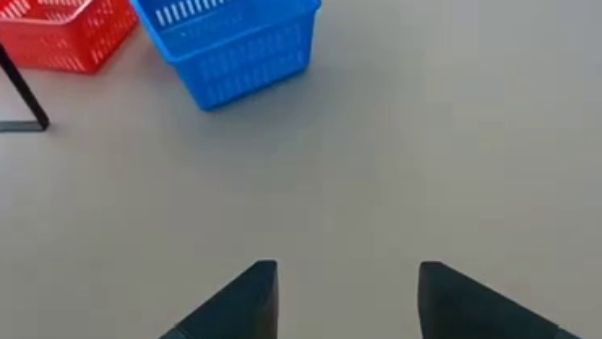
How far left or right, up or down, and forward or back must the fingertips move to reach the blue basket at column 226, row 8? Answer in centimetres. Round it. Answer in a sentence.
I can touch the blue basket at column 226, row 8 with my fingertips by moving 8 centimeters to the left, 5 centimeters up and 41 centimeters forward.
